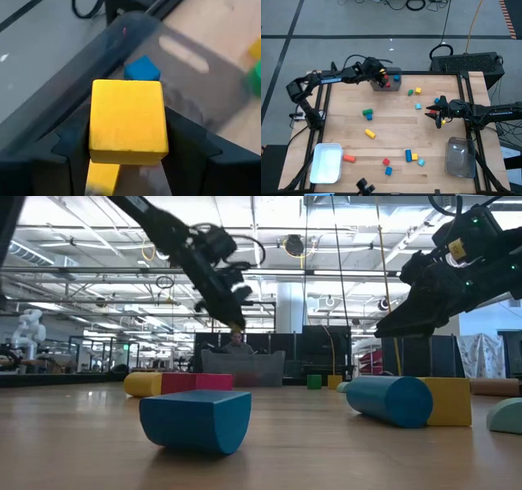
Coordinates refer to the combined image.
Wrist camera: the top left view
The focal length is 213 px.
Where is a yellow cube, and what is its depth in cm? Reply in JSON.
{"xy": [127, 119], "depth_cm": 8.3}
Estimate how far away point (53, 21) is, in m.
1.448
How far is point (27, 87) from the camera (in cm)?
123.1
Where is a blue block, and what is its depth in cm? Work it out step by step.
Pixel: (141, 69)
Edge pixels: (124, 67), (157, 67)
Apparent size = 157 - 124 = 33 px
Real size: about 3.7 cm
Depth = focal length * real size / apparent size = 213 * 3.7 / 33 = 23.9 cm
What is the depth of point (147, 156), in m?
0.083
